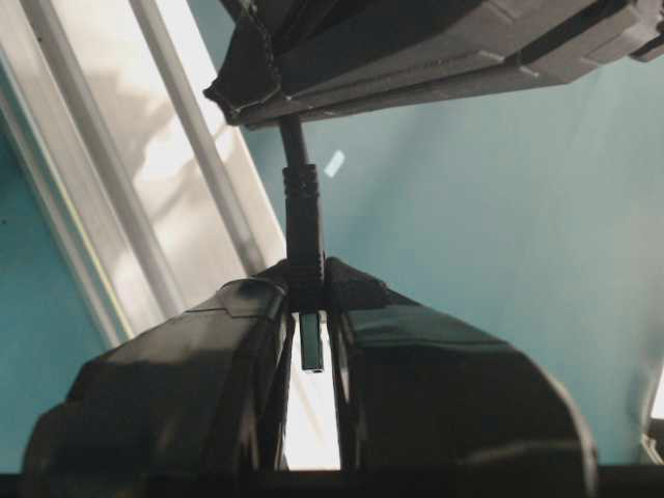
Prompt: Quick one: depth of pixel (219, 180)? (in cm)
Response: 19.9 centimeters

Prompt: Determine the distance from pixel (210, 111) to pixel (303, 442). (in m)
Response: 0.107 meters

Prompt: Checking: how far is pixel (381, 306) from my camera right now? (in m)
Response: 0.121 meters

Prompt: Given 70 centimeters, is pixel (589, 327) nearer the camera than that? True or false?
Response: true

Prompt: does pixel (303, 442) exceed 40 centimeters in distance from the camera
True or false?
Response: false

